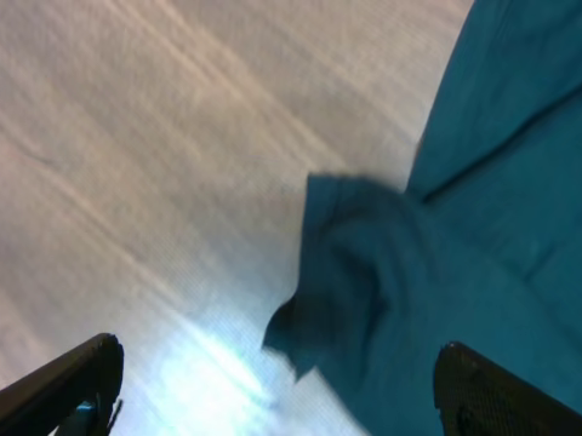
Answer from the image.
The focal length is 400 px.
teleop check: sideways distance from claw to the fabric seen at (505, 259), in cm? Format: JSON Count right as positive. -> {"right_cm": 14.5}
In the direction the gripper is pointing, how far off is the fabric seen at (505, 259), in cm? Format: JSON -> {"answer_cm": 14.5}
